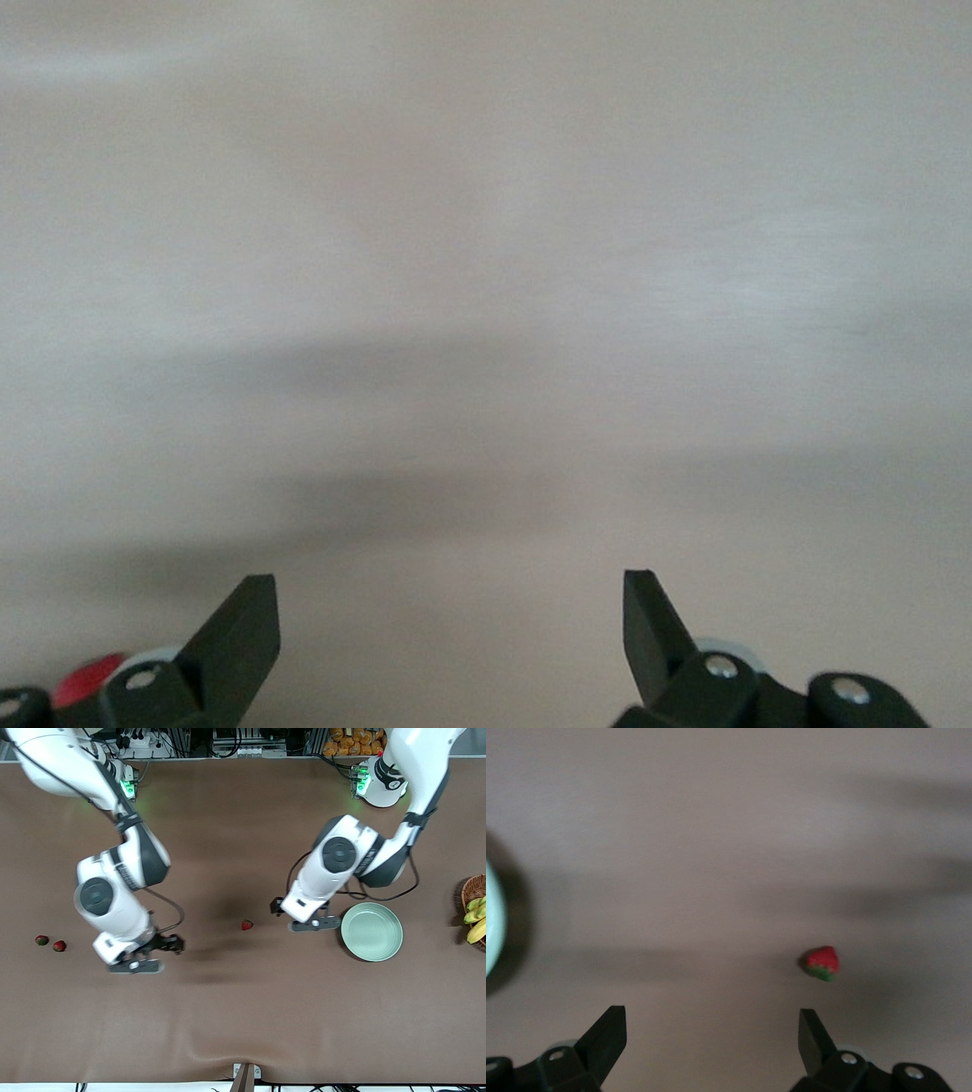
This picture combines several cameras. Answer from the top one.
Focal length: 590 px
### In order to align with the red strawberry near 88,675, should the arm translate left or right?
Left

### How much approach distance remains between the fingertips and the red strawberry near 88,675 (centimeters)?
16.1 centimeters

